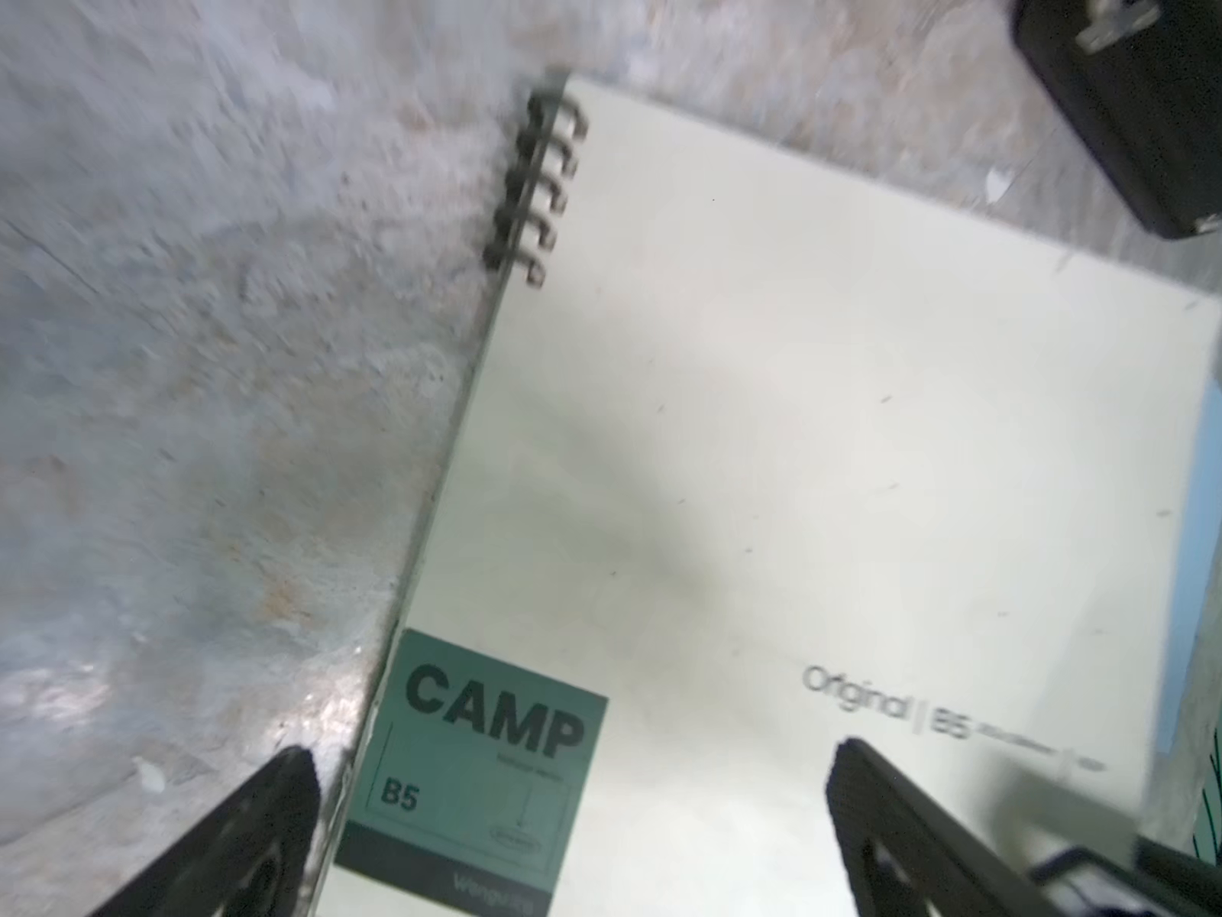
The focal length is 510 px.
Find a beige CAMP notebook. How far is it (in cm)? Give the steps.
Pixel: (808, 513)
Endpoints: (441, 494), (1157, 684)
Size in pixels = sqrt((1157 - 441)^2 + (684 - 494)^2) = 741 px
Real size ≈ 19.9 cm
Distance = focal length * real size / size in pixels = 510 * 19.9 / 741 = 13.7 cm
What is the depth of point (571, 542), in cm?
13.9
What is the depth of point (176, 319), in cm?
10.9
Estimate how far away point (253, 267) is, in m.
0.114
